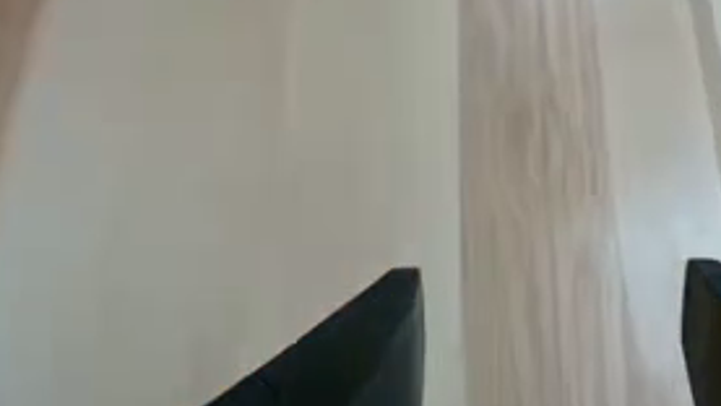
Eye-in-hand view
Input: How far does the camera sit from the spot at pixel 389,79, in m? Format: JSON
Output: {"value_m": 0.179}
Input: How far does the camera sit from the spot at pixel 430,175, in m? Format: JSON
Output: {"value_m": 0.174}
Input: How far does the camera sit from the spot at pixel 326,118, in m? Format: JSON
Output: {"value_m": 0.167}
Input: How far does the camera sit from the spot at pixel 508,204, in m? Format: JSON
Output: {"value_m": 0.181}
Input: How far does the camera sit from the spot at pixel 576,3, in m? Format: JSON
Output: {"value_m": 0.219}
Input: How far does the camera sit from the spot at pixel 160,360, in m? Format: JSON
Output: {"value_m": 0.136}
